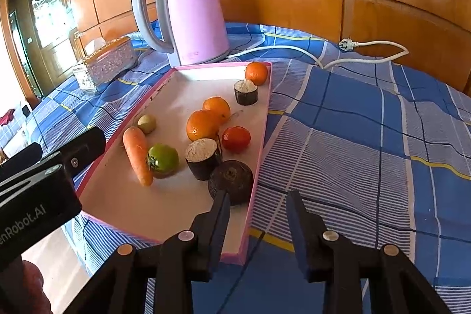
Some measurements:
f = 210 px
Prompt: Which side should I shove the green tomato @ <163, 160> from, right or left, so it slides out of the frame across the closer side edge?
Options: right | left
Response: right

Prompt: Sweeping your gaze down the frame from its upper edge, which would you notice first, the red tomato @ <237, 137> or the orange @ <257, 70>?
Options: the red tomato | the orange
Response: the orange

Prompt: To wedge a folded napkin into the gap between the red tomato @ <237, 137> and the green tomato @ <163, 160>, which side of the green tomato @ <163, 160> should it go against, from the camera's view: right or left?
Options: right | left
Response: right

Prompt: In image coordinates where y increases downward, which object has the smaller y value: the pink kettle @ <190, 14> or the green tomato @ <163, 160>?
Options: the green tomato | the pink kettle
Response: the pink kettle

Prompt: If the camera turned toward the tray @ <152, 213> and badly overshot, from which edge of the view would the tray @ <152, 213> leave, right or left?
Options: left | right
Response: right

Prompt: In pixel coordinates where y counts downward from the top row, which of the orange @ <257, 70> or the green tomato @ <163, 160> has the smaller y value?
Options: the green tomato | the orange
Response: the orange

